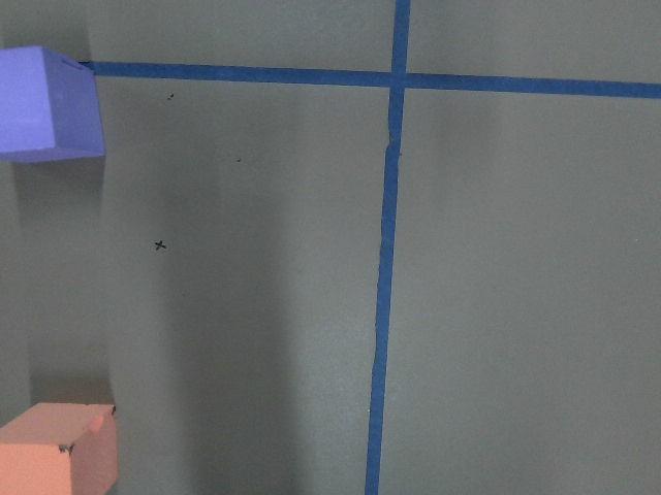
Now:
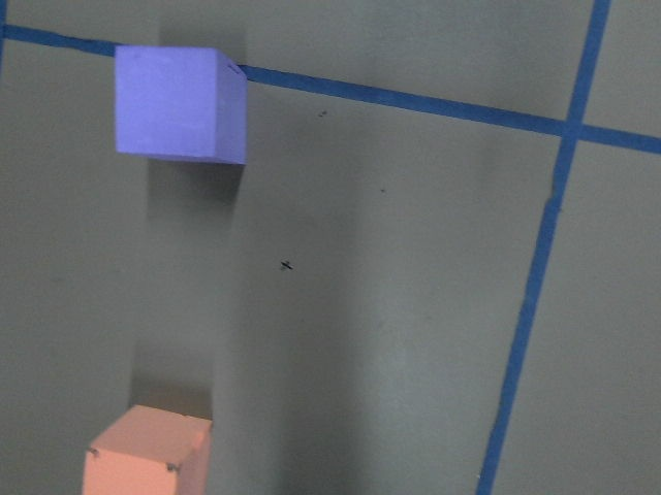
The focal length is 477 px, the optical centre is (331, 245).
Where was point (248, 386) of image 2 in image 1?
[144, 366]
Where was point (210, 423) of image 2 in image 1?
[111, 407]
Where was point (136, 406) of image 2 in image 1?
[38, 404]
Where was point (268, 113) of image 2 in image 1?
[119, 104]
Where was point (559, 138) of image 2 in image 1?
[388, 89]
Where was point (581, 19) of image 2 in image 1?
out of view
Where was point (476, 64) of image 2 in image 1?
[302, 32]
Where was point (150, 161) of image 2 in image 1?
[14, 165]
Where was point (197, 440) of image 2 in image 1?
[96, 423]
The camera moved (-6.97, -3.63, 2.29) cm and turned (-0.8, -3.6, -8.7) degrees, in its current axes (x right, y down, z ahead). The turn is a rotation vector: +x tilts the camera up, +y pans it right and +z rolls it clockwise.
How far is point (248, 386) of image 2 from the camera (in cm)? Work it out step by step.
Same point in image 1: (144, 366)
Lens distortion: small
With the camera's turn undone = (144, 366) rotated by (0.8, 3.6, 8.7) degrees = (163, 330)
Parallax in x = 163 - 248 = -85 px
Pixels from centre = 163 - 331 = -168 px
Depth = (focal length * move right - pixels from centre * move ahead) / parallax = (477 * (-6.97) - (-168) * 2.29) / (-85) = (-3324.69 - (-384.72)) / (-85) = -2939.97 / (-85) = 34.6 cm
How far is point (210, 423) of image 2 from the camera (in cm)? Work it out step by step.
Same point in image 1: (111, 407)
Lens distortion: small
With the camera's turn undone = (111, 407) rotated by (0.8, 3.6, 8.7) degrees = (127, 364)
Parallax in x = 127 - 210 = -83 px
Pixels from centre = 127 - 331 = -204 px
Depth = (focal length * move right - pixels from centre * move ahead) / parallax = (477 * (-6.97) - (-204) * 2.29) / (-83) = (-3324.69 - (-467.16)) / (-83) = -2857.53 / (-83) = 34.4 cm
